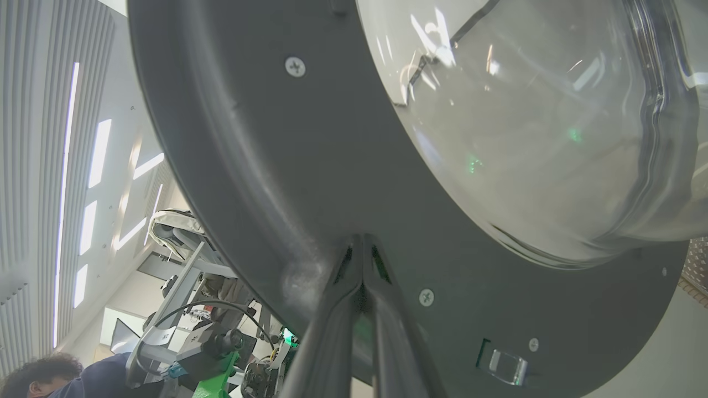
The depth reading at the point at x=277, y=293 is 11cm.
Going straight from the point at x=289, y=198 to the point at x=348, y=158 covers 3cm.
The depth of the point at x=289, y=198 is 12cm.
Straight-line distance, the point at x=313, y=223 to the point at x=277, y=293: 3cm.
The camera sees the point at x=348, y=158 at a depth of 13cm.
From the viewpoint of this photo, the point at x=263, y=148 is 11cm away.
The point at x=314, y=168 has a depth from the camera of 12cm.
